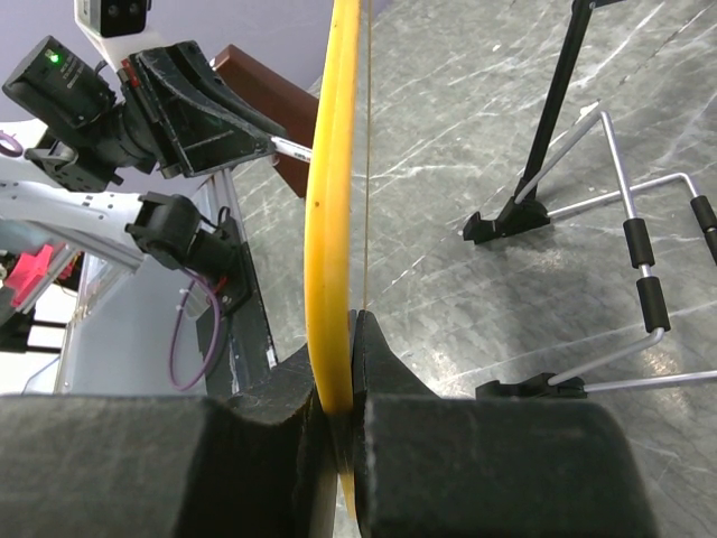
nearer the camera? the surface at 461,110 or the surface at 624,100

The surface at 624,100

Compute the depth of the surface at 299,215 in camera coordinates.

Approximately 63 centimetres

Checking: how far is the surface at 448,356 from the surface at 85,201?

Approximately 50 centimetres

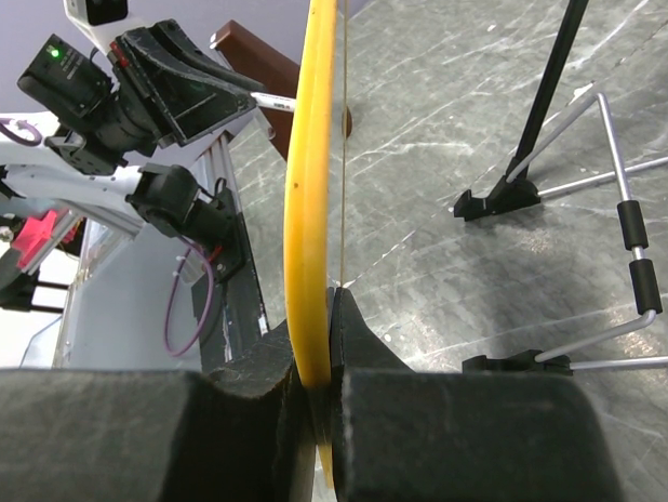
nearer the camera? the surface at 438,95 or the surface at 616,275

The surface at 616,275

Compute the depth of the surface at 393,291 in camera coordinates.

Approximately 43 centimetres

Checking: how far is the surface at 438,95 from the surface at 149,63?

Approximately 33 centimetres

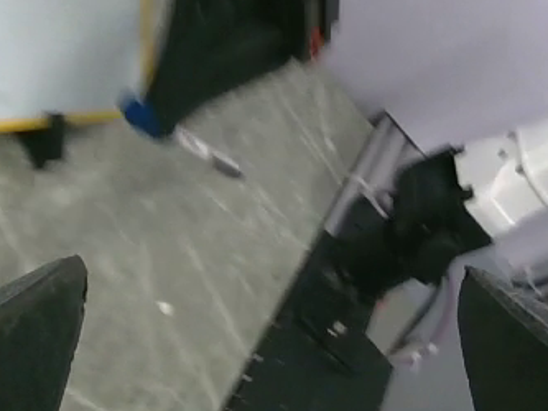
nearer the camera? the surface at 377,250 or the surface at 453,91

The surface at 377,250

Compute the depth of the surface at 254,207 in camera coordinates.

Approximately 56 centimetres

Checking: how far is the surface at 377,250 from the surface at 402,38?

Approximately 33 centimetres

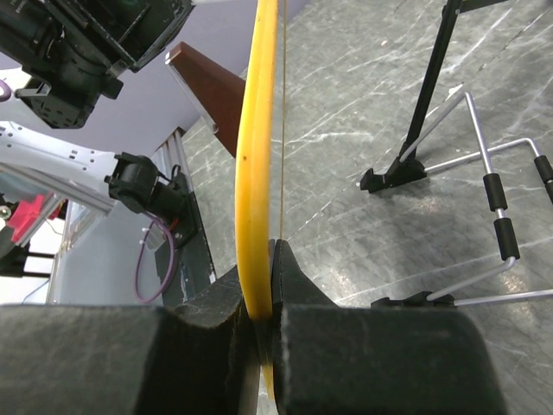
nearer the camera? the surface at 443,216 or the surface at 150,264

The surface at 443,216

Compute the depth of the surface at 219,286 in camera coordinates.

Approximately 9 centimetres

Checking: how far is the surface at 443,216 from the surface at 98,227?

Approximately 89 centimetres

